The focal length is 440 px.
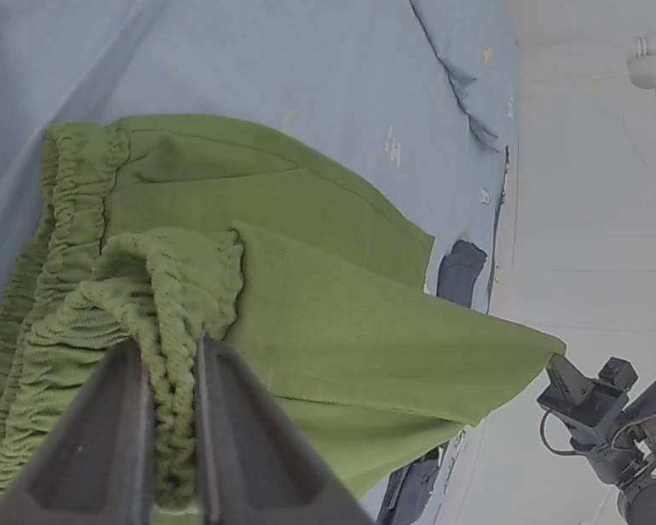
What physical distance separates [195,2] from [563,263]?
1.107m

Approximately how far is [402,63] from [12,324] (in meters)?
0.483

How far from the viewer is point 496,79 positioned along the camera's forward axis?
763 millimetres

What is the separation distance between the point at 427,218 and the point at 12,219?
0.521 metres

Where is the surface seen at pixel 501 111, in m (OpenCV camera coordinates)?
(0.348, -0.266, 0.838)

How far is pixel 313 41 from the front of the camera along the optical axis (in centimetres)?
31.3

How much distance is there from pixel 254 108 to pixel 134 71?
94mm

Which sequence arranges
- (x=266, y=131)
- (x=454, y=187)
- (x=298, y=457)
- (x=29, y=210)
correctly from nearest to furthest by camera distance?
1. (x=298, y=457)
2. (x=29, y=210)
3. (x=266, y=131)
4. (x=454, y=187)

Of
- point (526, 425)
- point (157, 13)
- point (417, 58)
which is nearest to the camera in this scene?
point (157, 13)

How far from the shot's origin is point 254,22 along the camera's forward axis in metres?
0.248

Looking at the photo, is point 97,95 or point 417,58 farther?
point 417,58

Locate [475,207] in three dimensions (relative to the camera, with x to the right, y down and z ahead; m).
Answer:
(0.284, -0.094, 0.873)

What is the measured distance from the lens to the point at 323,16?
0.326 meters

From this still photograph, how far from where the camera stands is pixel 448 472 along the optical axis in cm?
100.4

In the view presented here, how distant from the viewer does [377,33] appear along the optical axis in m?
0.424

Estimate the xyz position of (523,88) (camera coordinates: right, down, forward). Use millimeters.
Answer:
(613, -471, 1273)

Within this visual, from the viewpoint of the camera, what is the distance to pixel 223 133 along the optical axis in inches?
8.51

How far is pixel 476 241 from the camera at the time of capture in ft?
2.949

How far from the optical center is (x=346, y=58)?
365 millimetres

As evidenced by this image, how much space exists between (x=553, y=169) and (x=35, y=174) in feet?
4.159

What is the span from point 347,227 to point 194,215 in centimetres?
17.1

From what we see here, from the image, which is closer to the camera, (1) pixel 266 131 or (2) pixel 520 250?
(1) pixel 266 131

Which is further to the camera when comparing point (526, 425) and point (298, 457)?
point (526, 425)
